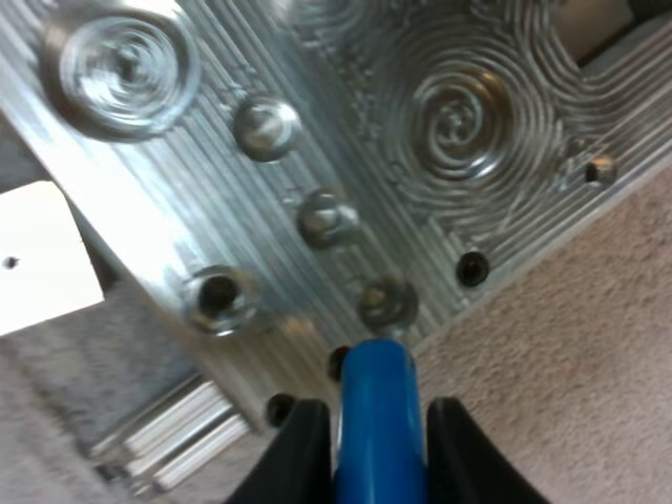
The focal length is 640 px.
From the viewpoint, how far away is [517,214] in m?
0.187

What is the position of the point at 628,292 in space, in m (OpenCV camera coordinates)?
(0.116, 0.012, 0.264)

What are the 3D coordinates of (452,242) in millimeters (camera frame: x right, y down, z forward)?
(31, -6, 184)

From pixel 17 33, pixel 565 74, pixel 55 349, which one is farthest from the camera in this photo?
pixel 55 349

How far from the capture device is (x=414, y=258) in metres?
0.183

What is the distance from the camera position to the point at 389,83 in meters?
0.174

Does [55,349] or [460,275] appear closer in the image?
[460,275]

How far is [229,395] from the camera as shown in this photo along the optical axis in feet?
0.591

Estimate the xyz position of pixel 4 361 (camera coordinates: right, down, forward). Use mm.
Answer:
(-116, 34, 221)

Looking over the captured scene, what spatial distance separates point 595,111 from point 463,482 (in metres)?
0.139

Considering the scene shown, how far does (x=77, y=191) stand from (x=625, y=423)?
234 millimetres

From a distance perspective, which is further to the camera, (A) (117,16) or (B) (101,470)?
(B) (101,470)

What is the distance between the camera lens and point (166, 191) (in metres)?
0.168

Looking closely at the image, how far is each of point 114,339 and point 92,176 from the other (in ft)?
0.269

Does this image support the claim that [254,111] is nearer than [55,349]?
Yes

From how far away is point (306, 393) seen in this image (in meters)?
0.183

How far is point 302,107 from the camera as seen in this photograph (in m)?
0.171

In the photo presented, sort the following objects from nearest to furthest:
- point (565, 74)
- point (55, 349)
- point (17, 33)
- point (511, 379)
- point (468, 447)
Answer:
point (468, 447) → point (17, 33) → point (565, 74) → point (55, 349) → point (511, 379)

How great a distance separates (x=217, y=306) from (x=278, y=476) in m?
0.097

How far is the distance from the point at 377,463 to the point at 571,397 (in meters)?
0.187

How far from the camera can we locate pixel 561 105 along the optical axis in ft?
0.605

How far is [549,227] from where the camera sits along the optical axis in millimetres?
191
